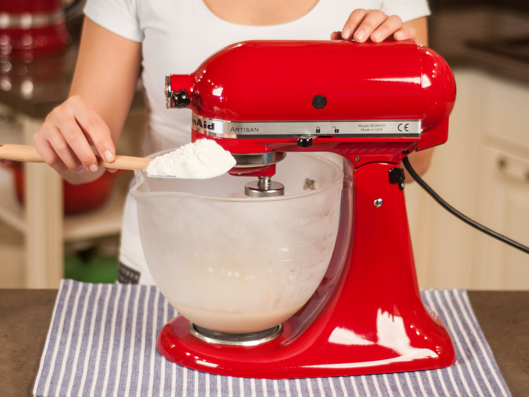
Input: I want to know how far the pile of white flour at x=193, y=161 is from the mixer head at x=318, y=102. Tell me briefly.
Output: That's roughly 5.8 inches.
Input: Give me the range from the camera to the pile of white flour. Tell me briefly.
Output: Somewhere near 38.3 inches.
Input: Tell me the distance from the viewpoint to the red stand mixer at x=372, y=215. Tell me briefly.
Output: About 42.4 inches from the camera.
Input: Check whether the distance from the camera to point x=234, y=86 exceeds 20 inches.
Output: yes
Input: the depth at the mixer head at x=318, y=102? Tell me briefly.
Output: 39.1 inches.
Input: Could you estimate how far the chrome trim on mixer head at x=307, y=128 is from the camera? Tell me briefly.
Output: Estimated at 39.6 inches.
Input: Is the gap between the camera and the glass mixing bowl smaller than 79 inches?
Output: yes
